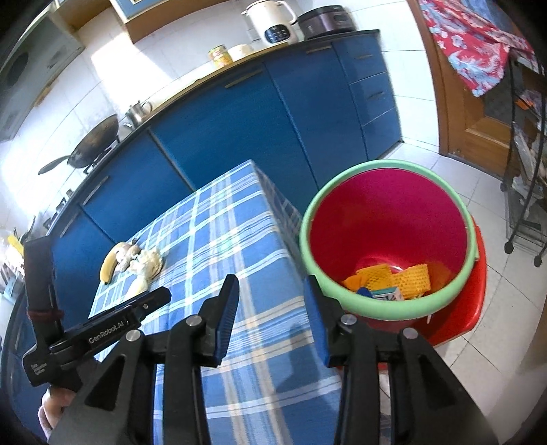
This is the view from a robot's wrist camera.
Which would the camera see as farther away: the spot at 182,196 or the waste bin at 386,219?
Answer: the spot at 182,196
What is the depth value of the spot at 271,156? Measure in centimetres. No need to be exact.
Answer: approximately 80 centimetres
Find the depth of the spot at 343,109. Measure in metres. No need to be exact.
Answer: approximately 0.85 metres
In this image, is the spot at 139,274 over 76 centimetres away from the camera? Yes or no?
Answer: no
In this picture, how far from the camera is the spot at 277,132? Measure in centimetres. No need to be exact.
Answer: approximately 76 centimetres
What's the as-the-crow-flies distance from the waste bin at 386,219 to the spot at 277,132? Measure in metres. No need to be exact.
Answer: approximately 0.57 metres
